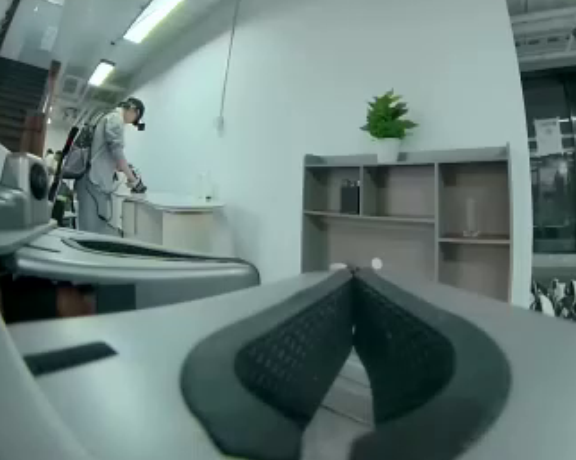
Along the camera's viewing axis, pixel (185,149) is 237 centimetres out.
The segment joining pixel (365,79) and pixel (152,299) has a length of 129 centimetres.
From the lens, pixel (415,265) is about 106 centimetres away.
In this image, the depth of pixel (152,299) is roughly 10 centimetres.
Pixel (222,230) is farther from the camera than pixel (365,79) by 91 centimetres.
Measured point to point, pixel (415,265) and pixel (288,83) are 121 centimetres apart.
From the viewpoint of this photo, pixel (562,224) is 226 centimetres away.
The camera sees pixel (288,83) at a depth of 144 centimetres.
